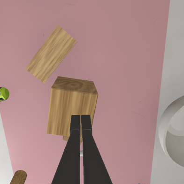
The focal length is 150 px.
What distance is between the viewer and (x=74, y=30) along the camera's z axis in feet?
0.670

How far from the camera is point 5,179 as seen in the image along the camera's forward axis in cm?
27.0

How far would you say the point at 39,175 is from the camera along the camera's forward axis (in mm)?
273

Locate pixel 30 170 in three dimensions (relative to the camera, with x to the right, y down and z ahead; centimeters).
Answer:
(-10.8, 13.8, 26.8)

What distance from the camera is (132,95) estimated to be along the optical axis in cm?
24.0

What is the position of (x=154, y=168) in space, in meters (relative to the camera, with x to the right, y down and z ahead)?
(0.112, 0.138, 0.289)

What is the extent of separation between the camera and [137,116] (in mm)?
253

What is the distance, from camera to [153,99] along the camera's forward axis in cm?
24.5

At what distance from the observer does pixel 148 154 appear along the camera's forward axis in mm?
277

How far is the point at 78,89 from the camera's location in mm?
173

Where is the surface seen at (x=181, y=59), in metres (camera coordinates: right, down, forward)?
(0.129, -0.048, 0.230)

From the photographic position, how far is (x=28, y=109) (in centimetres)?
23.2
